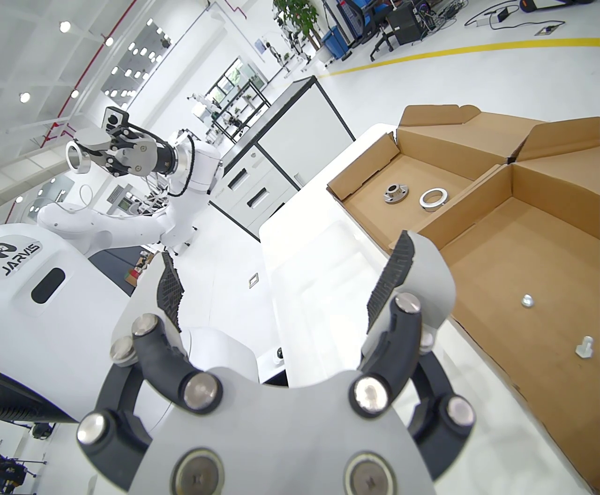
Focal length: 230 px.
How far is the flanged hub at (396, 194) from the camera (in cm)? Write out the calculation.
Physical size ≈ 5.1 cm
Opposite edges: (384, 194), (407, 194)
Size in the image = 407 - 384 = 23 px
Depth = focal length × physical size / size in the image = 230 × 5.1 / 23 = 51.0 cm
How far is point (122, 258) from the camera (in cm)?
381.4
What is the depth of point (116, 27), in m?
4.002
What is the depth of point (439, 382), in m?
0.071
